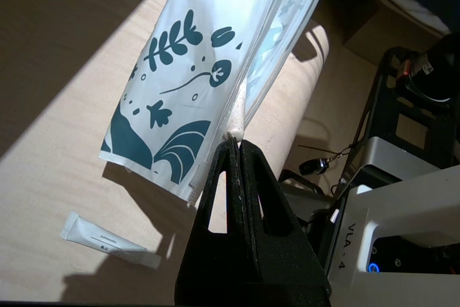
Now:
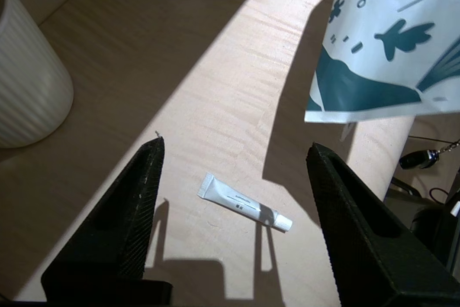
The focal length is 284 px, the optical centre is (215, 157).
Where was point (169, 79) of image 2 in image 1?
[33, 102]
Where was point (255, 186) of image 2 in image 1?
[126, 222]
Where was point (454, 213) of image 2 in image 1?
[332, 220]
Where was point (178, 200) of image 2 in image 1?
[36, 243]
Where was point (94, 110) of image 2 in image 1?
out of view
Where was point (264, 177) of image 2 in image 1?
[137, 210]
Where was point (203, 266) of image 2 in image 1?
out of view
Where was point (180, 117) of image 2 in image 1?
[44, 147]
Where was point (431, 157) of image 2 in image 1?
[322, 165]
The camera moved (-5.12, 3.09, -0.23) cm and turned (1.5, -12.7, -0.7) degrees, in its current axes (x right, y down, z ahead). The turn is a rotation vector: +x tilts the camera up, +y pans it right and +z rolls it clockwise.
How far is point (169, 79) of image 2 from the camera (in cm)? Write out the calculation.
Same point in image 1: (33, 102)
Lens distortion: small
Without the rotation = (33, 102) rotated by (-1.5, 12.7, 0.7) degrees = (113, 113)
Shift in x = 113 − 169 = -56 px
Pixels from centre = 113 − 215 = -102 px
Depth = (focal length × move right − pixels from centre × move ahead) / shift = (284 × (-5.12) − (-102) × (-0.23)) / (-56) = (-1454.08 − 23.46) / (-56) = -1477.54 / (-56) = 26.4 cm
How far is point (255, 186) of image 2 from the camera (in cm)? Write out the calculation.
Same point in image 1: (126, 222)
Lens distortion: small
Without the rotation = (126, 222) rotated by (-1.5, 12.7, 0.7) degrees = (191, 226)
Shift in x = 191 − 255 = -64 px
Pixels from centre = 191 − 215 = -24 px
Depth = (focal length × move right − pixels from centre × move ahead) / shift = (284 × (-5.12) − (-24) × (-0.23)) / (-64) = (-1454.08 − 5.52) / (-64) = -1459.6 / (-64) = 22.8 cm
